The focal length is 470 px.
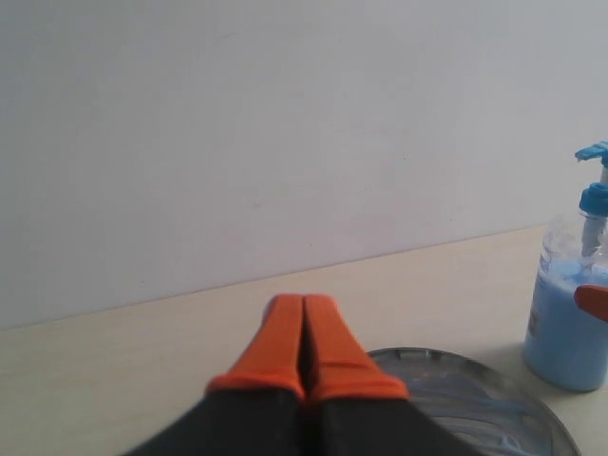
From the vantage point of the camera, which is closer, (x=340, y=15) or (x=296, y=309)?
(x=296, y=309)

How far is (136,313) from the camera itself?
2.143 feet

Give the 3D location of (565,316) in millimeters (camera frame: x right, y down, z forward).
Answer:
(251, 105, 452)

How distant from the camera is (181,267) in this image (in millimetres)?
672

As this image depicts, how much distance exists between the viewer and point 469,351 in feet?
1.80

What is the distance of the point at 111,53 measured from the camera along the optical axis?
1.744 ft

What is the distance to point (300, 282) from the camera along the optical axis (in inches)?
27.68

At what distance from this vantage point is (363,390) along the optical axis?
0.08m

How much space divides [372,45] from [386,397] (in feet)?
1.96

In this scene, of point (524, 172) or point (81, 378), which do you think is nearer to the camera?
point (81, 378)

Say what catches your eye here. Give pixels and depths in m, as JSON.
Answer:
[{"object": "plate", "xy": [503, 404], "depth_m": 0.470}, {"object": "bottle", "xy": [570, 329], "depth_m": 0.457}]

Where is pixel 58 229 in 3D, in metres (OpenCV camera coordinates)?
(-0.309, 0.029, 0.597)

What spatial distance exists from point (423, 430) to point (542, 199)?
858 mm

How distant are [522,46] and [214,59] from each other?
0.44 metres

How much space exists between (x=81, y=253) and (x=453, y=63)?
0.57 m

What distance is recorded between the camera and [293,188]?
671 millimetres

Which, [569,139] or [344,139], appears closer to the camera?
[344,139]

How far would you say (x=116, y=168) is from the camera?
58.7cm
